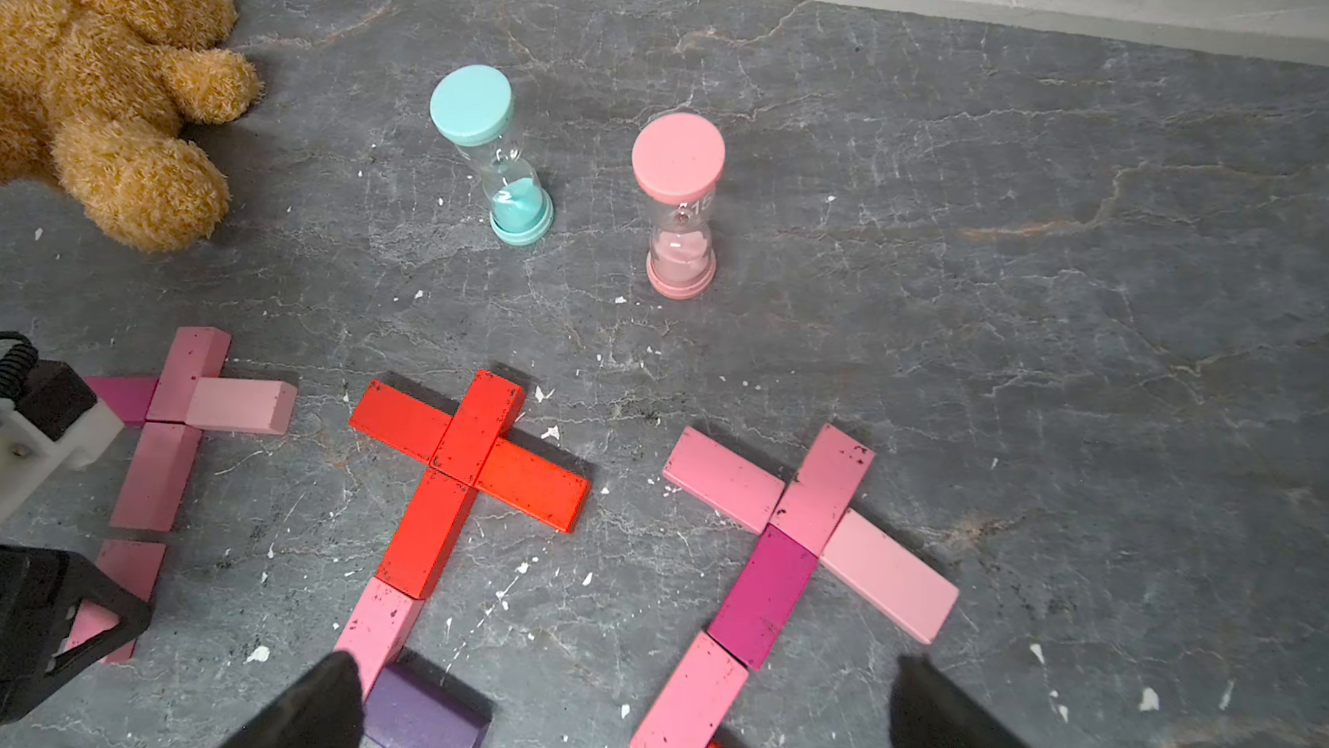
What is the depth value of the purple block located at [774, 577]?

~26.7cm

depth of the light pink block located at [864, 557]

~26.5cm

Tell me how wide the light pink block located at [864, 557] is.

~3.0cm

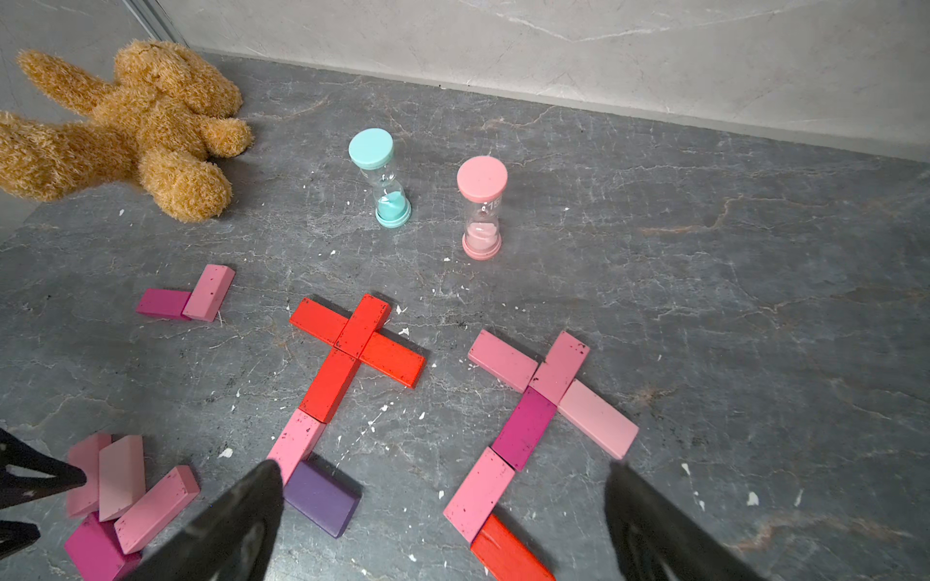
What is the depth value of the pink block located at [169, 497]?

~28.6cm

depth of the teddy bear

~41.9cm

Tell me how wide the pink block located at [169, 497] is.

~3.3cm

